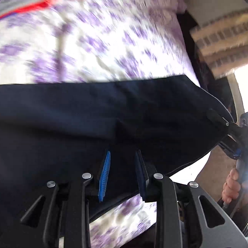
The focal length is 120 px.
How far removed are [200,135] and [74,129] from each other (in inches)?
8.03

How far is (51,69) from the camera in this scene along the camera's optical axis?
126mm

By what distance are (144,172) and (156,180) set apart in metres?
0.014

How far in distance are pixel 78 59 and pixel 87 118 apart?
0.315 ft

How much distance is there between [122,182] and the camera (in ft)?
0.446

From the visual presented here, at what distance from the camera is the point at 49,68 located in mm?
125

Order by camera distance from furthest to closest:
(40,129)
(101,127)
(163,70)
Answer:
(163,70), (101,127), (40,129)

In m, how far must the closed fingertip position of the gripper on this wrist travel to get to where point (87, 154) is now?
0.054

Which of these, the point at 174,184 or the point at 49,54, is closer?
the point at 174,184

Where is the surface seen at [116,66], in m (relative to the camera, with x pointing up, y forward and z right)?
(0.106, 0.196, -0.013)

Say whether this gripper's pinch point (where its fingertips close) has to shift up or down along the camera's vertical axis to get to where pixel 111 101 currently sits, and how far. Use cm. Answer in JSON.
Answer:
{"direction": "up", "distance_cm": 7.3}

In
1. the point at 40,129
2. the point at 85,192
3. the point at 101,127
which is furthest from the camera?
the point at 101,127

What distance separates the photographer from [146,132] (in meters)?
0.189

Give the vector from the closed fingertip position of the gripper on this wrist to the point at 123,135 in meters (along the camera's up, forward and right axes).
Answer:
(0.018, 0.056, 0.002)

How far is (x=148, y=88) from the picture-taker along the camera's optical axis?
9.03 inches

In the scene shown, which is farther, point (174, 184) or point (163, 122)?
point (163, 122)

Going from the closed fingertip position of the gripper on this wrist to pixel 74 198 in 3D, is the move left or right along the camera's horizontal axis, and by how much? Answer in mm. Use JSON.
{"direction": "left", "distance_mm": 26}

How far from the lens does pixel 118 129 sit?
0.610 ft

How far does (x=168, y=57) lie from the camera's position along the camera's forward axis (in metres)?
0.331

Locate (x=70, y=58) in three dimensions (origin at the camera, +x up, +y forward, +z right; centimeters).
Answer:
(9.9, 14.3, -8.0)

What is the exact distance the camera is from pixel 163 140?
0.605 feet

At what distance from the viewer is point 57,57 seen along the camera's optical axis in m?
0.130

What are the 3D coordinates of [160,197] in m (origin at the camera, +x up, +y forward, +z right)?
(-0.046, 0.060, 0.023)

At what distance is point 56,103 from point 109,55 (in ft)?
0.423

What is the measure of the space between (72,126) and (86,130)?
21 mm

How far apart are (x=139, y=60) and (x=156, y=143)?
182mm
